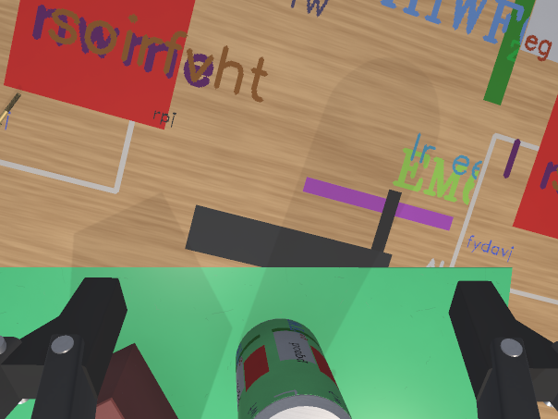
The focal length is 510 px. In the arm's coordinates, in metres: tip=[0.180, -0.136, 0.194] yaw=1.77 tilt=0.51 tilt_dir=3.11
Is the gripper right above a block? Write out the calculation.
Block: pixel (134, 405)
Going straight down, the gripper lands at: (248, 191)
Error right in the image ≈ -0.076 m
Error up in the image ≈ -0.129 m
Image right, in the arm's axes = (cos(yaw), sin(yaw)) = (cos(1.77), sin(1.77)) = (-0.198, 0.980)
Image up, in the arm's axes = (-sin(yaw), cos(yaw)) = (-0.980, -0.198)
Move = error right * image right + error up * image up = -0.076 * (-0.198, 0.980) + (-0.129) * (-0.980, -0.198) = (0.141, -0.049) m
Goal = tip + move = (0.180, -0.136) + (0.141, -0.049) = (0.321, -0.185) m
Distance to move = sqrt(0.141^2 + (-0.049)^2) = 0.149 m
Lined up (within 0.02 m)? 0.149 >= 0.02, so no
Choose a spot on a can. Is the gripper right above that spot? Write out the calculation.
Can: pixel (288, 388)
Going straight down, the gripper lands at: (248, 191)
Error right in the image ≈ 0.016 m
Error up in the image ≈ -0.096 m
Image right, in the arm's axes = (cos(yaw), sin(yaw)) = (cos(1.77), sin(1.77)) = (-0.198, 0.980)
Image up, in the arm's axes = (-sin(yaw), cos(yaw)) = (-0.980, -0.198)
Move = error right * image right + error up * image up = 0.016 * (-0.198, 0.980) + (-0.096) * (-0.980, -0.198) = (0.091, 0.035) m
Goal = tip + move = (0.180, -0.136) + (0.091, 0.035) = (0.271, -0.101) m
Distance to move = sqrt(0.091^2 + 0.035^2) = 0.097 m
Lined up (within 0.02 m)? 0.097 >= 0.02, so no
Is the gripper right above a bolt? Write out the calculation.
Bolt: pixel (9, 107)
Going straight down, the gripper lands at: (248, 191)
Error right in the image ≈ -0.156 m
Error up in the image ≈ 0.057 m
Image right, in the arm's axes = (cos(yaw), sin(yaw)) = (cos(1.77), sin(1.77)) = (-0.198, 0.980)
Image up, in the arm's axes = (-sin(yaw), cos(yaw)) = (-0.980, -0.198)
Move = error right * image right + error up * image up = -0.156 * (-0.198, 0.980) + 0.057 * (-0.980, -0.198) = (-0.025, -0.164) m
Goal = tip + move = (0.180, -0.136) + (-0.025, -0.164) = (0.155, -0.300) m
Distance to move = sqrt((-0.025)^2 + (-0.164)^2) = 0.166 m
Lined up (within 0.02 m)? 0.166 >= 0.02, so no
